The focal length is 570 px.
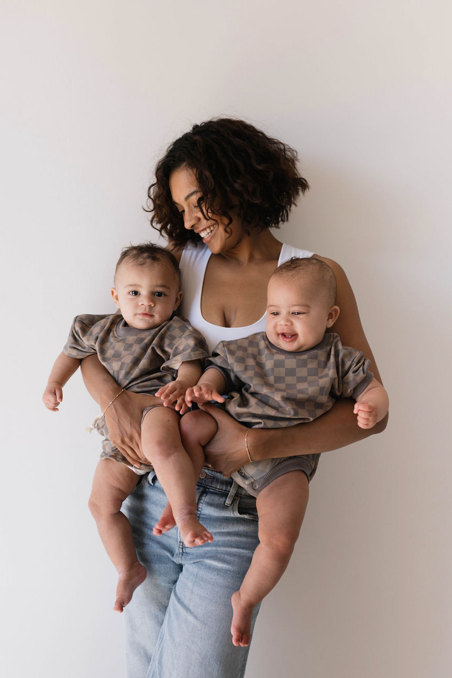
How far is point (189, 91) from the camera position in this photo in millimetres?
1916

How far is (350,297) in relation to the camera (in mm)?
1593

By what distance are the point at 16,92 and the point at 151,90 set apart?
1.43 feet

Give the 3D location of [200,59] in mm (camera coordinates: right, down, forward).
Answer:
(-83, -918, 1912)

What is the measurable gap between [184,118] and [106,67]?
0.30m

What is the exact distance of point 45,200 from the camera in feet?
6.20

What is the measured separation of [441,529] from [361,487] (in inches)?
11.4

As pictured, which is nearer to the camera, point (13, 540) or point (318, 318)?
point (318, 318)

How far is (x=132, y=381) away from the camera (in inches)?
60.2

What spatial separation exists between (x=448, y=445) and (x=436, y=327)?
0.39 m

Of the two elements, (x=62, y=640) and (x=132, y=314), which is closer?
(x=132, y=314)

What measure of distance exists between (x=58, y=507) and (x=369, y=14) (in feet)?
6.27

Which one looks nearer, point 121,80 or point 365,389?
point 365,389

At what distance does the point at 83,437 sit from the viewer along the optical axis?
6.24 feet

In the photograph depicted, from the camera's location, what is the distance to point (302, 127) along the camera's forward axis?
192 cm

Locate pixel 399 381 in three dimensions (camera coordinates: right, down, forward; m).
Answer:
(0.57, 0.14, 1.87)

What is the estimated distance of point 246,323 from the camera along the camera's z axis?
1603 mm

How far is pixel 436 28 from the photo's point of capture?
1.85m

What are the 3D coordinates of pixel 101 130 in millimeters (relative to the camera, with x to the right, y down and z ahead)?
(-409, -681, 1896)

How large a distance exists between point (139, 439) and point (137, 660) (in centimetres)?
65

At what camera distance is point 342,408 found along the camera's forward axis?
144 cm
